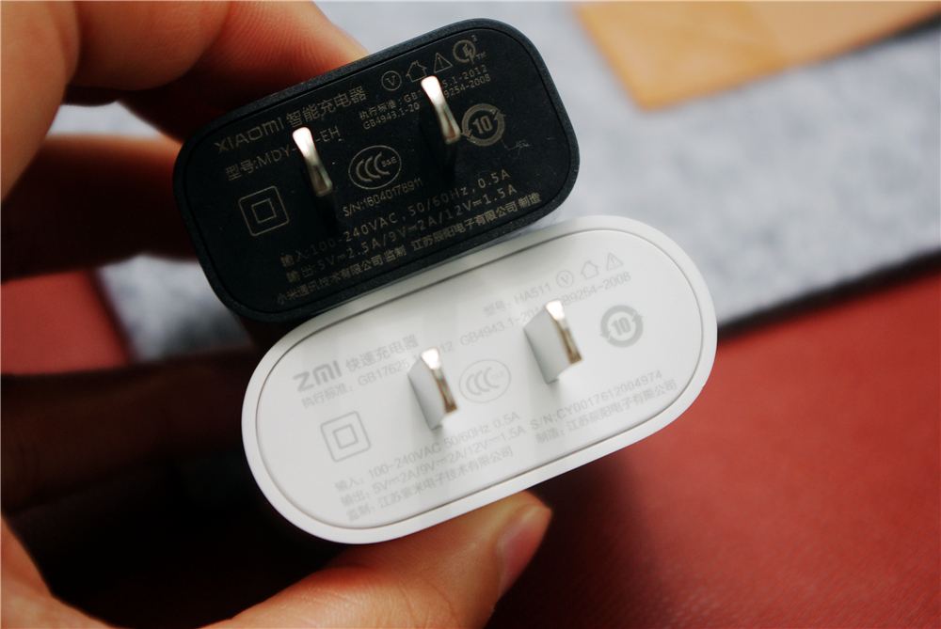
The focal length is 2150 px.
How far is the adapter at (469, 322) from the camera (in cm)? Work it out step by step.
Edge pixels: (250, 469), (705, 288)
Real size ~ 5.3 cm
Apparent size = sqrt((705 - 250)**2 + (469 - 288)**2) = 490 px
Depth = focal length * real size / apparent size = 2150 * 5.3 / 490 = 23.3 cm
